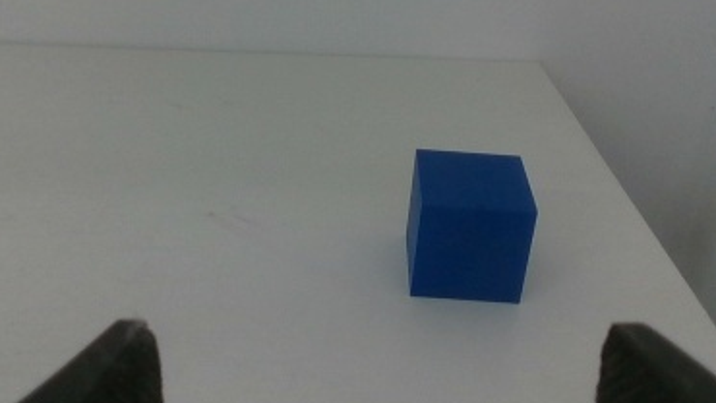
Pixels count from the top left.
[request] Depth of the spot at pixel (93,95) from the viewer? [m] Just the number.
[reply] 0.554
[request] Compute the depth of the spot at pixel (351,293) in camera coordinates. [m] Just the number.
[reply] 0.397
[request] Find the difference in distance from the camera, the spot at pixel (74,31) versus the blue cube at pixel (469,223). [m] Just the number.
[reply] 0.244
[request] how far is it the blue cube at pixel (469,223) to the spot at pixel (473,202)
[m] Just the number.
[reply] 0.009
